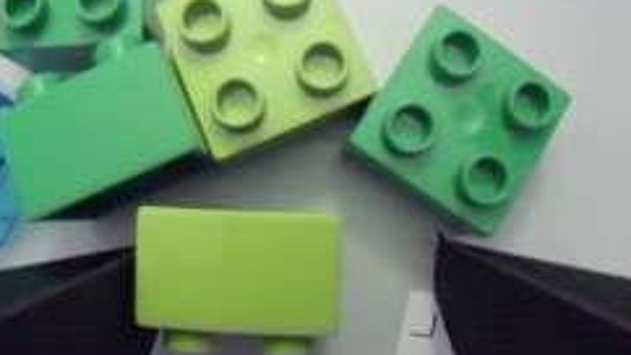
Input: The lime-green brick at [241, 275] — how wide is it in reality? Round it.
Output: around 2 cm
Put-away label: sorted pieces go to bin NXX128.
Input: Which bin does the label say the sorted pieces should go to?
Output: Bin NXX128
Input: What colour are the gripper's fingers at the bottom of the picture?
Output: The gripper's fingers are black.
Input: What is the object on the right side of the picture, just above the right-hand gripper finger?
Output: It is a green toy building block with four round studs on top.
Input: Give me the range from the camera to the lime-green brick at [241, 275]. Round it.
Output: around 8 cm
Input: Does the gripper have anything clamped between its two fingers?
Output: No, the fingers are open, with a gap beside the block that lies between them.
